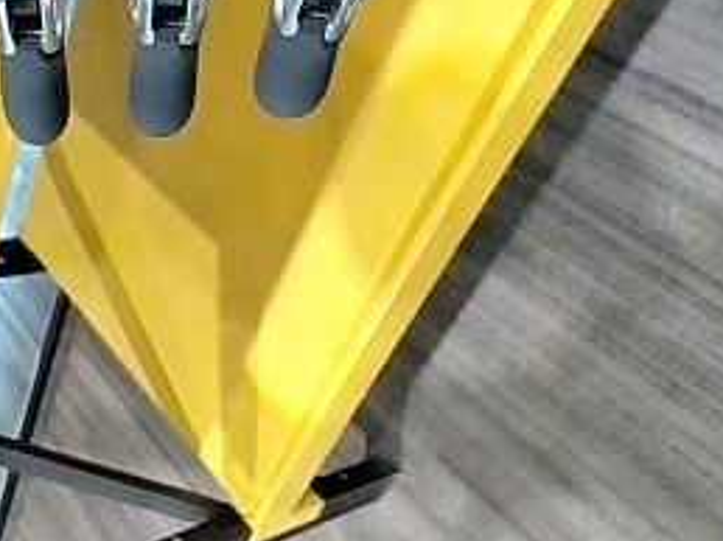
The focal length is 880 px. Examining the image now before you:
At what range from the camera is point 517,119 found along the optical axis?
23.78 inches

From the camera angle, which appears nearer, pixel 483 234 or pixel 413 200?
pixel 413 200

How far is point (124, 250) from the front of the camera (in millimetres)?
834

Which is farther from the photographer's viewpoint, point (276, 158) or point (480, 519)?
point (480, 519)

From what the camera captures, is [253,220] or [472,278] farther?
[472,278]

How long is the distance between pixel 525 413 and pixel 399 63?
0.360 metres

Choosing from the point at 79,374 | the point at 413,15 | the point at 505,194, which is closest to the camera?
the point at 413,15

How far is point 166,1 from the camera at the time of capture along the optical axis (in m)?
0.150

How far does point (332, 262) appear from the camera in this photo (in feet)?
2.232

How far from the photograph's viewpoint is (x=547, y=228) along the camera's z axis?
31.48 inches

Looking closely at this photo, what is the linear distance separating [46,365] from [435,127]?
0.862m

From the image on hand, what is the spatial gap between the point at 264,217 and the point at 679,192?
0.304 meters

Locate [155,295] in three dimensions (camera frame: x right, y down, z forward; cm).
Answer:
(-19.1, 2.5, 81.5)

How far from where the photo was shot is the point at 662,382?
2.515ft

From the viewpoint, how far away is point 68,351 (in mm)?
1233

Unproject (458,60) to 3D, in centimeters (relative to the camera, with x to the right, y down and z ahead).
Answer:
(5.9, -13.4, 59.4)

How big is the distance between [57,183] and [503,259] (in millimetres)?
448

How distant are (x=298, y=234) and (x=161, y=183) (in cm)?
16.9

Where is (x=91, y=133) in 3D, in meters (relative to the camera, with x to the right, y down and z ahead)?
(-0.264, -0.137, 0.841)

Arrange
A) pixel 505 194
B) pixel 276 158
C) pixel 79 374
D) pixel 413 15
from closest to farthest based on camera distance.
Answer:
1. pixel 413 15
2. pixel 276 158
3. pixel 505 194
4. pixel 79 374

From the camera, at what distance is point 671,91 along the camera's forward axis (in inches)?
28.83

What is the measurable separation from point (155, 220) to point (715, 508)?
497 millimetres

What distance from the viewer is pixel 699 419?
75.5 centimetres
